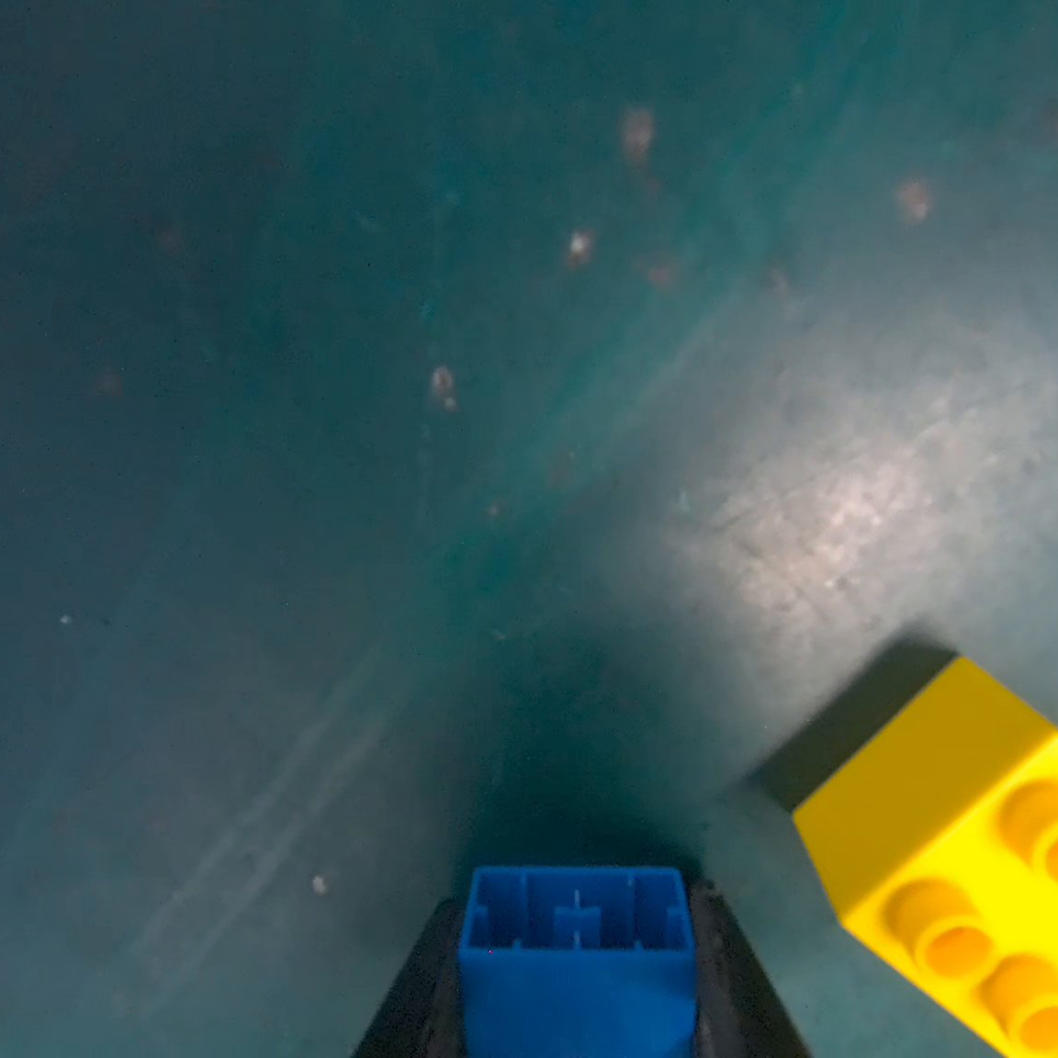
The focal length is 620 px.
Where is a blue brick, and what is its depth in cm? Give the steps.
Pixel: (578, 952)
Edges: (459, 962), (695, 962)
Apparent size = 695 - 459 = 236 px
Physical size ≈ 2.9 cm
Distance = focal length × physical size / apparent size = 620 × 2.9 / 236 = 7.6 cm
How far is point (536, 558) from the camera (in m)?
0.081
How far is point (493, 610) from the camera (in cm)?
8.3
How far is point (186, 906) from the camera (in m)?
0.100
